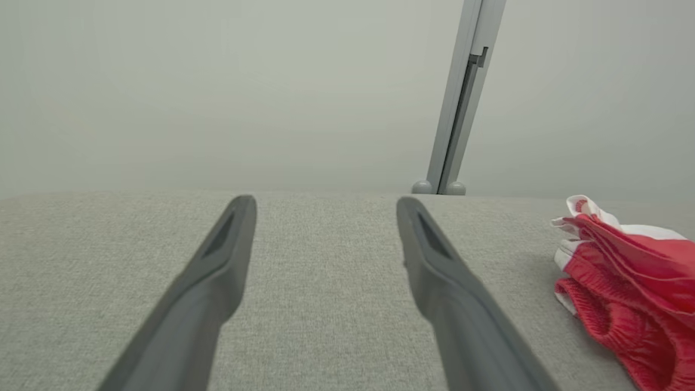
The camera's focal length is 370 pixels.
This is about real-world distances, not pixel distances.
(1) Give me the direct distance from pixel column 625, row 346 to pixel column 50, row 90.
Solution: 812 millimetres
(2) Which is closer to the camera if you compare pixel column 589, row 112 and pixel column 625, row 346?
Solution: Pixel column 625, row 346
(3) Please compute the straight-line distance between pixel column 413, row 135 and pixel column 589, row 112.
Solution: 336 millimetres
